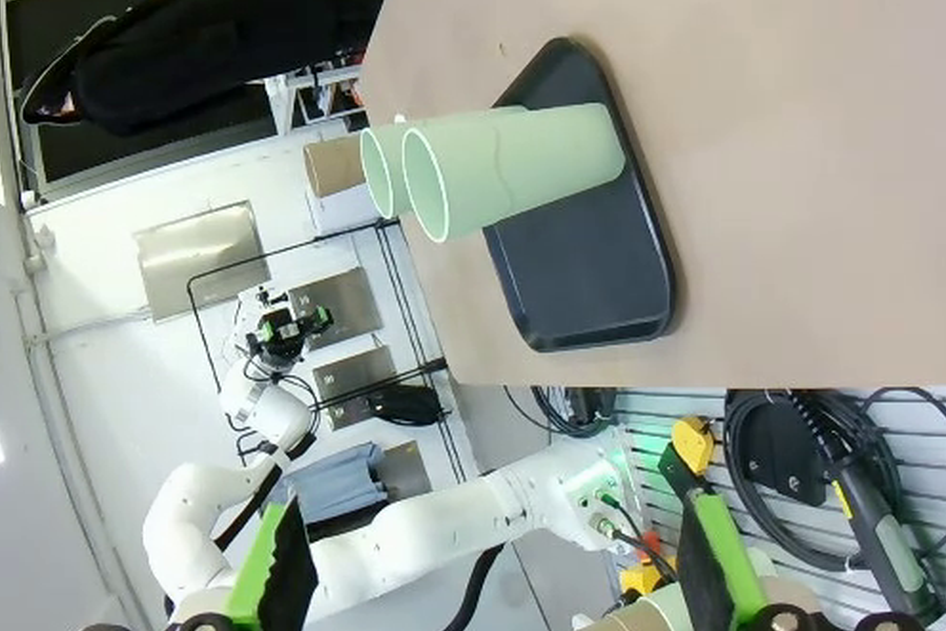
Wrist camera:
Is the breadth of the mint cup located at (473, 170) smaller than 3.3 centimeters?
no

